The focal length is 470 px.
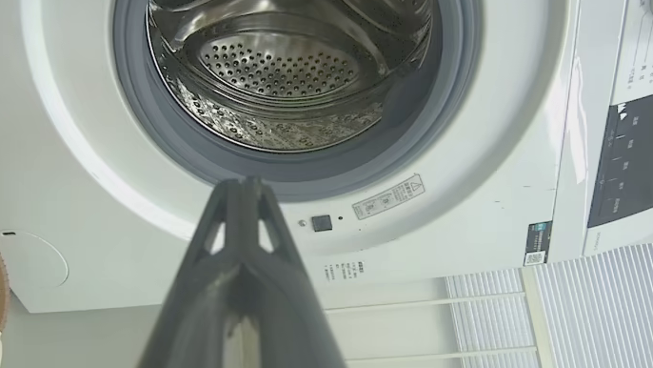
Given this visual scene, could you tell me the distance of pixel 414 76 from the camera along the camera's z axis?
479 mm

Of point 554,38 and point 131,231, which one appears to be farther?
point 131,231

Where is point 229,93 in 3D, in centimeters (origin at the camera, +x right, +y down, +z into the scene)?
(-10.8, -10.1, 50.7)

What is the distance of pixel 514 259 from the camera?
58.4 centimetres

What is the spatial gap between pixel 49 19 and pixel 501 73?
43.5cm

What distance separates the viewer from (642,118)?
49.7cm

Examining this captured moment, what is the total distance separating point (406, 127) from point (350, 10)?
13.7cm

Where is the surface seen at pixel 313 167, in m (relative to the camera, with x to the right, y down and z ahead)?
(-0.017, -0.020, 0.552)

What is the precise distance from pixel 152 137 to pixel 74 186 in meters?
0.114

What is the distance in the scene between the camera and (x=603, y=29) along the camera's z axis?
43.3 centimetres

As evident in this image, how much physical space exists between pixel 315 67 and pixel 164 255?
0.298 m

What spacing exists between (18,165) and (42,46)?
15.2cm

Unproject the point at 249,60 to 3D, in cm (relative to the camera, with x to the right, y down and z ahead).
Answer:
(-8.2, -13.1, 48.5)

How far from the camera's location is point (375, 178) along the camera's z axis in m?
0.528

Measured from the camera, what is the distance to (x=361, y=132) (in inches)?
20.71

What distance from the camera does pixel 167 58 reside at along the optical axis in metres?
0.474

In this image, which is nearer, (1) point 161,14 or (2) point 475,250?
(1) point 161,14

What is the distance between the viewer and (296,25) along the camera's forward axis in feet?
1.512

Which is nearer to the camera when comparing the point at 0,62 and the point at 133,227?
the point at 0,62

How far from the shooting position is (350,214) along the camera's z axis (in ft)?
1.840

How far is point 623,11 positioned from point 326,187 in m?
0.314
